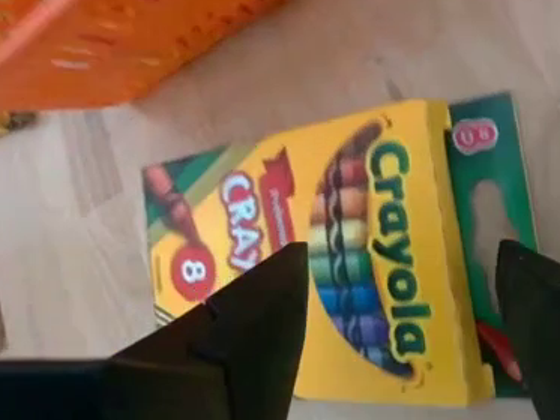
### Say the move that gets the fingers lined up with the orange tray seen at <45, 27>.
left 7.9 centimetres; up 4.9 centimetres

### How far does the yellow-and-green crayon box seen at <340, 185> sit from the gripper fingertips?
2.5 centimetres

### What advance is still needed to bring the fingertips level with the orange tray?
1.7 centimetres

